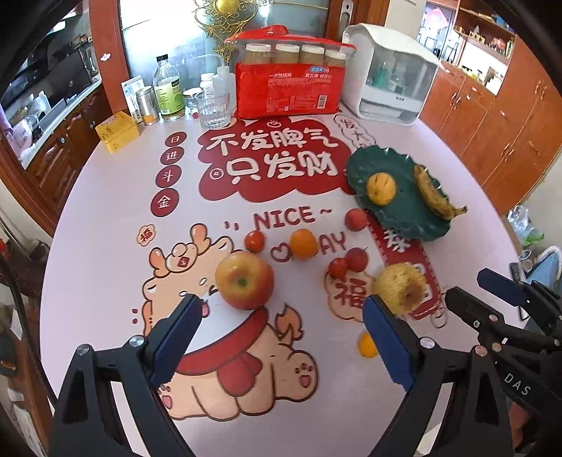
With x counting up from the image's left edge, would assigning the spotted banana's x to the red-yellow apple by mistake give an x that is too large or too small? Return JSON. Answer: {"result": "too large"}
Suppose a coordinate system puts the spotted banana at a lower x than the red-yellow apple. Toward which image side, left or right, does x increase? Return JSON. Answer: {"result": "left"}
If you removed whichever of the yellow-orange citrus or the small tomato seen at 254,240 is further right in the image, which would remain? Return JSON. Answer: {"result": "the small tomato"}
